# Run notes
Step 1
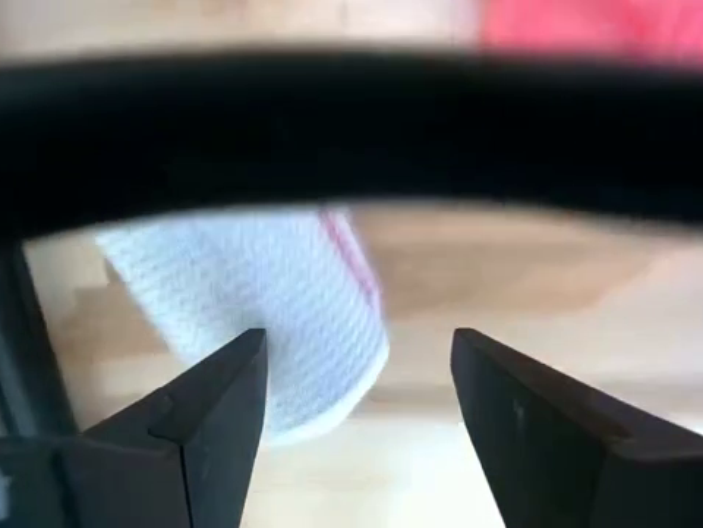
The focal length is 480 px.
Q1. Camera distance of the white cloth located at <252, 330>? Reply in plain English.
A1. That's 4 inches.

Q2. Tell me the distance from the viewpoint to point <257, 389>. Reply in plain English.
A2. Depth: 4 inches.

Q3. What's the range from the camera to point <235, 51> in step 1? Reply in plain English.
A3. Looks like 6 inches.

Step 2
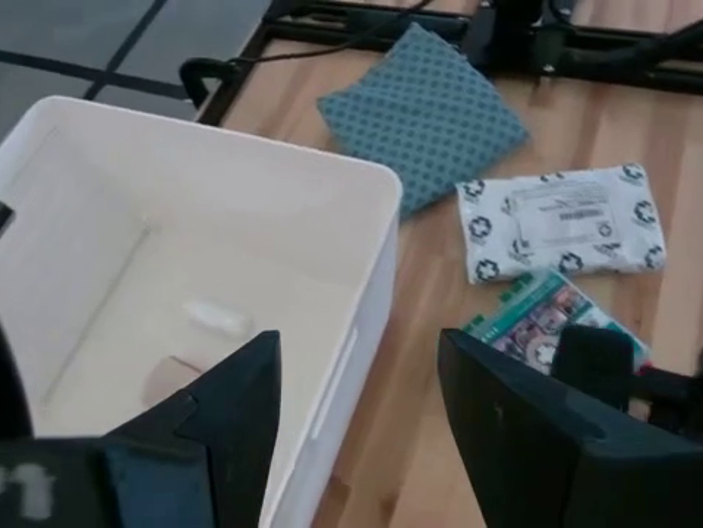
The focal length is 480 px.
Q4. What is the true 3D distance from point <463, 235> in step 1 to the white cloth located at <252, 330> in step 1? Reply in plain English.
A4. About 3 inches.

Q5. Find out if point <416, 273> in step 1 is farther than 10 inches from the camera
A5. No

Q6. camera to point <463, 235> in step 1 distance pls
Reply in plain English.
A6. Roughly 6 inches from the viewpoint.

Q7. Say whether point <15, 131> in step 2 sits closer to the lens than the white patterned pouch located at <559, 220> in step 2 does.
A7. Yes

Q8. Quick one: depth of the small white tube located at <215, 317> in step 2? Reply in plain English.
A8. It's 21 inches away.

